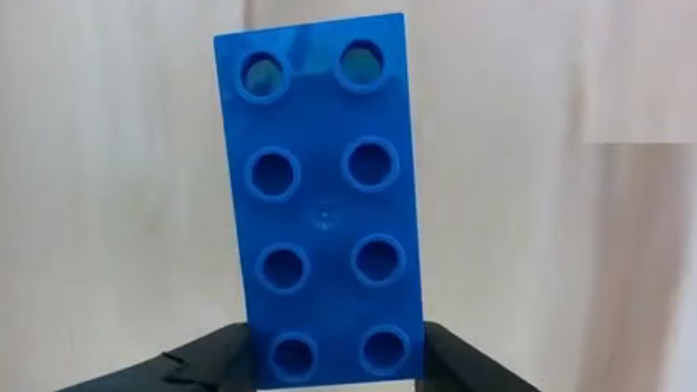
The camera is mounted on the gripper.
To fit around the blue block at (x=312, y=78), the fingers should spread 3.1 cm.
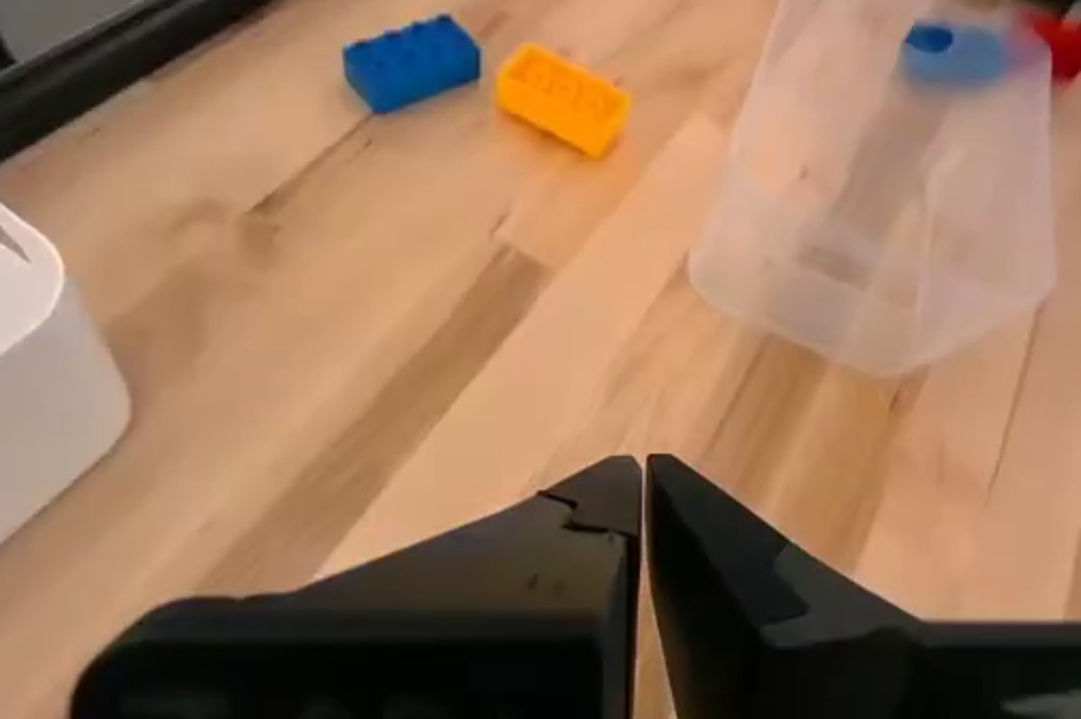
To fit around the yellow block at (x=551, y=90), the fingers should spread 3.9 cm.
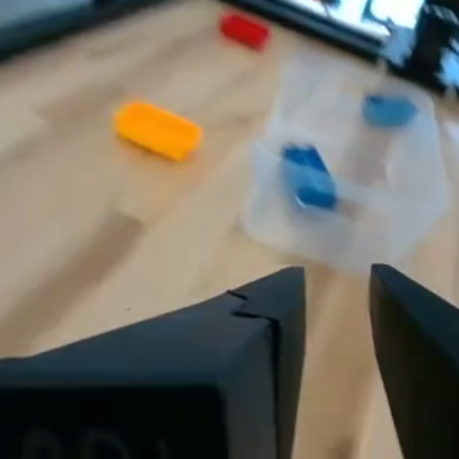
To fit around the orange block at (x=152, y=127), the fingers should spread 3.7 cm.
